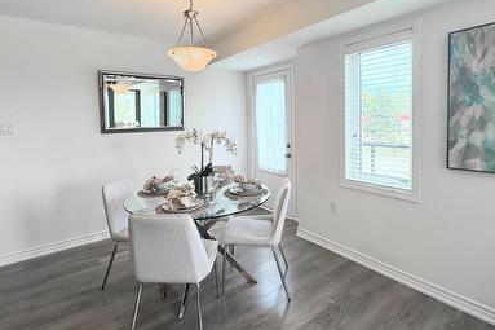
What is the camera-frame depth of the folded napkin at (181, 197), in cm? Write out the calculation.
Edges: (166, 196), (195, 196)
Physical size parallel to the image plane ≈ 19.9 cm
Size in pixels = 195 − 166 = 29 px
Focal length ≈ 270 px
Distance from the camera = focal length × physical size / size in pixels = 270 × 19.9 / 29 = 185.3 cm
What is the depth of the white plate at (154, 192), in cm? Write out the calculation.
Edges: (138, 192), (166, 193)
Physical size parallel to the image plane ≈ 24.8 cm
Size in pixels = √((166 − 138)² + (193 − 192)²) = 28 px
Distance from the camera = focal length × physical size / size in pixels = 270 × 24.8 / 28 = 239.1 cm
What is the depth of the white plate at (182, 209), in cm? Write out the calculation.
Edges: (158, 208), (204, 204)
Physical size parallel to the image plane ≈ 32.4 cm
Size in pixels = √((204 − 158)² + (208 − 204)²) = 46 px
Distance from the camera = focal length × physical size / size in pixels = 270 × 32.4 / 46 = 190.2 cm
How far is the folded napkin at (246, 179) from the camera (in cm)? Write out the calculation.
Edges: (233, 177), (259, 184)
Physical size parallel to the image plane ≈ 24.5 cm
Size in pixels = √((259 − 233)² + (184 − 177)²) = 27 px
Distance from the camera = focal length × physical size / size in pixels = 270 × 24.5 / 27 = 245.0 cm
